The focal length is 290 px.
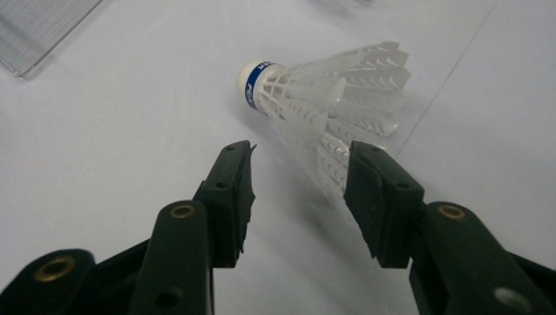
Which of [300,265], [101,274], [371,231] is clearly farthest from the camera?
[300,265]

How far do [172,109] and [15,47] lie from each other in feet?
0.50

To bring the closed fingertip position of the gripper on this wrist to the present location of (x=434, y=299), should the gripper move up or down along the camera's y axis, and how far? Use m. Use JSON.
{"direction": "down", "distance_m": 0.025}

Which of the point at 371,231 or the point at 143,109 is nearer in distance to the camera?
the point at 371,231

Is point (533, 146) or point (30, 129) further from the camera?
point (30, 129)

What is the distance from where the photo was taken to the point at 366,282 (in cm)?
12.3

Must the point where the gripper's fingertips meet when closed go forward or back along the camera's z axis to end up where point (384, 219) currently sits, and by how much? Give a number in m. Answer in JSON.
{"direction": "back", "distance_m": 0.036}

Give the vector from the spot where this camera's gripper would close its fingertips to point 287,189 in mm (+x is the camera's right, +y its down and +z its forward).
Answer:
(-4, 10, 31)

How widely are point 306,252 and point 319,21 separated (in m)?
0.14

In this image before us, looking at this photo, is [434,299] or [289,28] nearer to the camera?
[434,299]

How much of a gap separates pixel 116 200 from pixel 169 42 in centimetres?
10.8

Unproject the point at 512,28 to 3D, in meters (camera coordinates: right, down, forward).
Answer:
(0.126, -0.070, 0.152)

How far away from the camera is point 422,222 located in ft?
0.23

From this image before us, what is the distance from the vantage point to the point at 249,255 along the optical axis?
0.445 ft

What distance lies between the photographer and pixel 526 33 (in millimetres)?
150

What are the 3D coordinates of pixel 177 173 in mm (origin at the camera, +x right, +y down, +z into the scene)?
(-55, 9, 157)

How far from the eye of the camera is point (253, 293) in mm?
129

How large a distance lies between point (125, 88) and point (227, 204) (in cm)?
15.2

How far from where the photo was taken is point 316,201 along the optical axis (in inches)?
5.50

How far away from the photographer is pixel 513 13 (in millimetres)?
155

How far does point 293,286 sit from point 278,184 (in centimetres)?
4.8

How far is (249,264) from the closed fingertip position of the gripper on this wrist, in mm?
54

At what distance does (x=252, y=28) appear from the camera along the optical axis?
183mm

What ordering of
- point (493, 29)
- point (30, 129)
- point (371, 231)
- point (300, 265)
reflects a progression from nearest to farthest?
point (371, 231) < point (300, 265) < point (493, 29) < point (30, 129)

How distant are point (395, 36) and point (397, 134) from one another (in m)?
0.06

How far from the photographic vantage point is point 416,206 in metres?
0.07

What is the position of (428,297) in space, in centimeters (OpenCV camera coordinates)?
(3.4, 3.1, 6.3)
